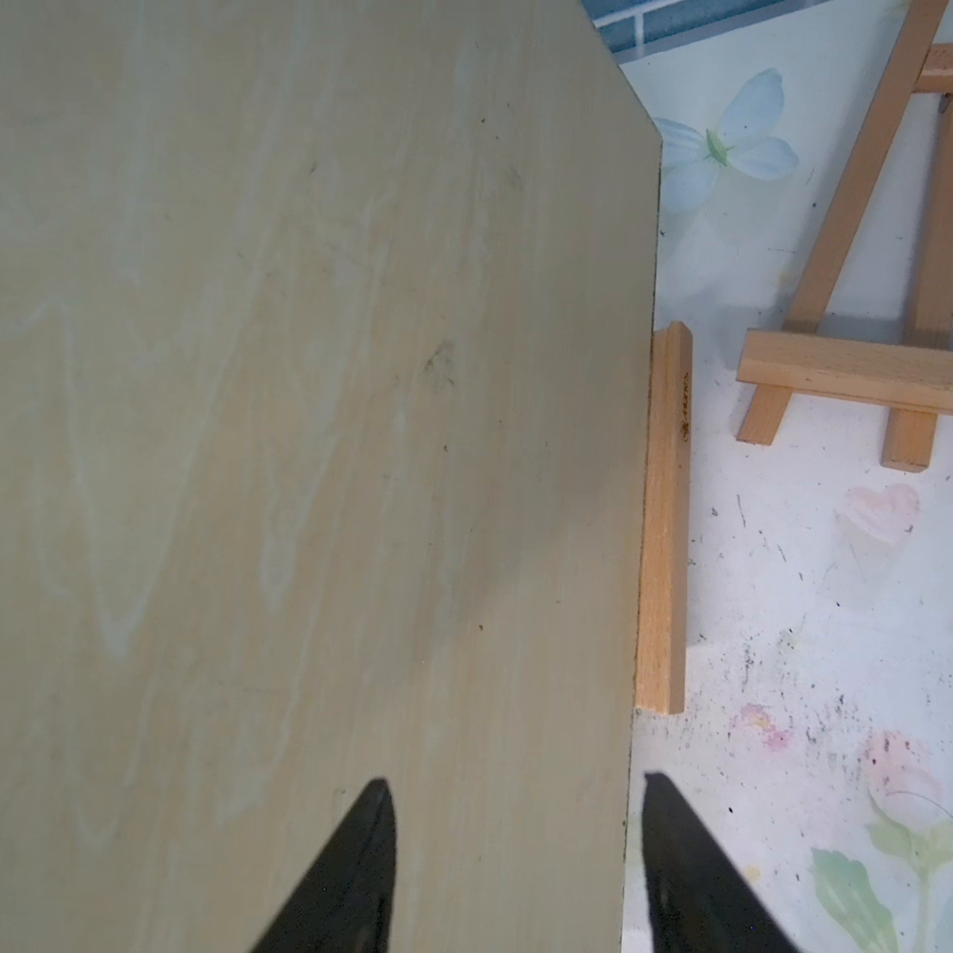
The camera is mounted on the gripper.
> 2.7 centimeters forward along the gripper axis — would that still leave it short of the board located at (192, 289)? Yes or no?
yes
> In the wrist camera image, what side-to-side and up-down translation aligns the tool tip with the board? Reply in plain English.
That's 6.9 centimeters left and 7.3 centimeters up.
